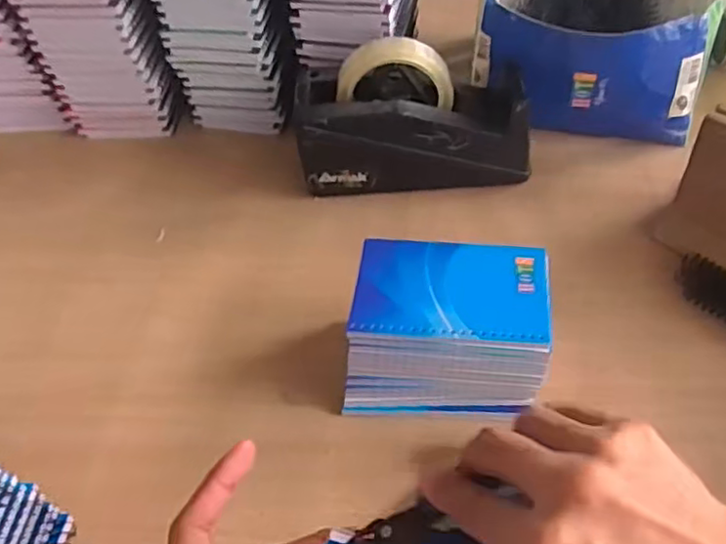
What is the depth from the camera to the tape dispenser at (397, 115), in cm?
59.0
